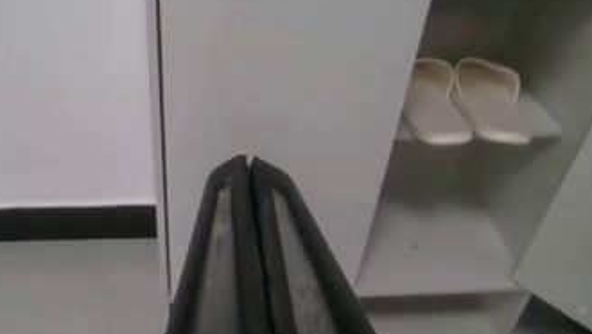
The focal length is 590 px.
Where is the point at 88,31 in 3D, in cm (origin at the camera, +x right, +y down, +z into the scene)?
(-26.6, -17.5, 74.1)

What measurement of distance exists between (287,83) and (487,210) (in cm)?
48.4

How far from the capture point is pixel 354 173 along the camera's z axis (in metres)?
0.63

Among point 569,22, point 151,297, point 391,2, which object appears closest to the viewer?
point 391,2

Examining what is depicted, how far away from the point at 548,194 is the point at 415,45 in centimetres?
32.1

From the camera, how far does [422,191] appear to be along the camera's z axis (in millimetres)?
933

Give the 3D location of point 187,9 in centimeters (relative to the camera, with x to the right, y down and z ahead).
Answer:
(-8.7, -12.5, 47.2)

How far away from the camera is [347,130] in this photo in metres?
0.59

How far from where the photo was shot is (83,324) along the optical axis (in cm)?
81.4

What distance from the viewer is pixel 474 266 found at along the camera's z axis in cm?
82.9

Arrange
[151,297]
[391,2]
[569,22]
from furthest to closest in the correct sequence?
[151,297], [569,22], [391,2]

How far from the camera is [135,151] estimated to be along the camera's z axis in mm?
868

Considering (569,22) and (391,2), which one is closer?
(391,2)

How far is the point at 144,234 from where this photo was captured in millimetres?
952

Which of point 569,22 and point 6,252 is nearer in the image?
point 569,22

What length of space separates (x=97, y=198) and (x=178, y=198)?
371 mm

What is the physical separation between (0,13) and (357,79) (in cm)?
46.1

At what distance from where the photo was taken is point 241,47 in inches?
19.90

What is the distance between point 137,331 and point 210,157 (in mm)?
384

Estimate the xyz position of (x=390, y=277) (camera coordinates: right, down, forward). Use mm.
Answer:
(120, 144, 794)

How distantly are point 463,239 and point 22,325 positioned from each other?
25.15 inches

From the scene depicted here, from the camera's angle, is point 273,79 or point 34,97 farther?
point 34,97

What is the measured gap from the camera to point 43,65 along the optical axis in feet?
2.48
